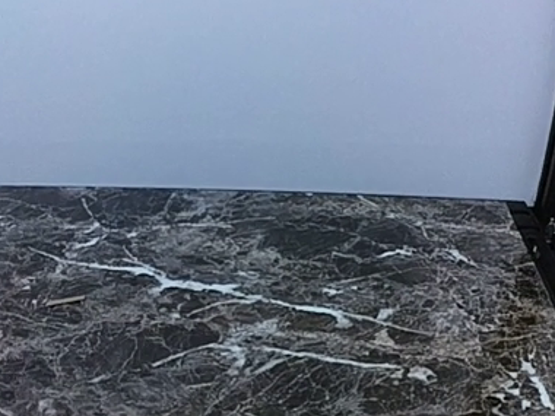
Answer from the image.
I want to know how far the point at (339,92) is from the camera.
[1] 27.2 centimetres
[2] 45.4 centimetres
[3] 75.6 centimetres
2
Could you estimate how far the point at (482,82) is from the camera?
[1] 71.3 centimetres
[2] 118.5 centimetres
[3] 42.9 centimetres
3
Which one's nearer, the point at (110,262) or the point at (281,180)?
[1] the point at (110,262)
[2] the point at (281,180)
1
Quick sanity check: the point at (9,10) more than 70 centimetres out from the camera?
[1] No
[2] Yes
1
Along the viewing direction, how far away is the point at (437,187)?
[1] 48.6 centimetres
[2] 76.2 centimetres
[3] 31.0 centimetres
1
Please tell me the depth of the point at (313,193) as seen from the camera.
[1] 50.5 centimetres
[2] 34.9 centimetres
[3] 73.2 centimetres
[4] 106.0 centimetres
1
